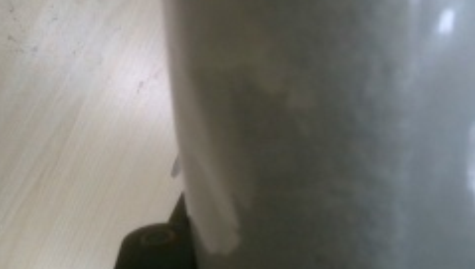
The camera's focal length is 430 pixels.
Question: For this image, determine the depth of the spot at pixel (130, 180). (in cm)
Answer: 41 cm

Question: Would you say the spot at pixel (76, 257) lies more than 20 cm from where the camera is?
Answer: Yes

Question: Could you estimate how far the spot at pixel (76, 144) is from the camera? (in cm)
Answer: 30 cm

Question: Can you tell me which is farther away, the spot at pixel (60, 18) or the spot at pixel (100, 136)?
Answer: The spot at pixel (100, 136)

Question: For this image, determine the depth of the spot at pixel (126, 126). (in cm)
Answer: 36 cm

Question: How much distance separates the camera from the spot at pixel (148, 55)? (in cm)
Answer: 34 cm

